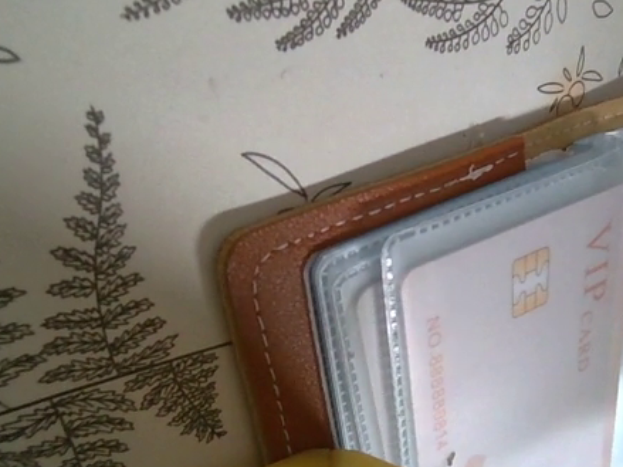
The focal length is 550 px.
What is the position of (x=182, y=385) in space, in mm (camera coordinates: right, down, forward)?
(-18, 21, 77)

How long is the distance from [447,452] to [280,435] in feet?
0.107

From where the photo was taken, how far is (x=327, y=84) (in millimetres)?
77

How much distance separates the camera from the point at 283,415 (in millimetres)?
83

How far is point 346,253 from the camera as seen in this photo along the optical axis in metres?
0.078

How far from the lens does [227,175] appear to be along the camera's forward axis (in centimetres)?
7.2

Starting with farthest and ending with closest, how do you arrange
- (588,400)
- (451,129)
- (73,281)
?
(588,400)
(451,129)
(73,281)

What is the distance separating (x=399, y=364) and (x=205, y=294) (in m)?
0.033

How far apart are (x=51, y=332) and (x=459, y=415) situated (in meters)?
0.067

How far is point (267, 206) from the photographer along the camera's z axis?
0.252ft

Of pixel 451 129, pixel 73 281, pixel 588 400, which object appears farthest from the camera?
pixel 588 400

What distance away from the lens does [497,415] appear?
9.9 cm

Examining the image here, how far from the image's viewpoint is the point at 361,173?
0.084 metres

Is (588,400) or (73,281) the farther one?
(588,400)

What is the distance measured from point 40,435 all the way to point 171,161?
0.038 meters

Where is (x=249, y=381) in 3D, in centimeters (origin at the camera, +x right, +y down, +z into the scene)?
(-0.9, 2.1, 7.9)

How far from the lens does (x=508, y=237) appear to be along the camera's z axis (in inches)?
3.52

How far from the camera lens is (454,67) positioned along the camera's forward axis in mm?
89

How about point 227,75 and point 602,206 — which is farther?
point 602,206

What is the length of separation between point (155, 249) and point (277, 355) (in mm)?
24

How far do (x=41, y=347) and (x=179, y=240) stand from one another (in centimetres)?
2.1

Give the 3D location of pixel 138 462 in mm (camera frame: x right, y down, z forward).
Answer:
(-24, 32, 76)

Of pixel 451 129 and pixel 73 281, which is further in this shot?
pixel 451 129
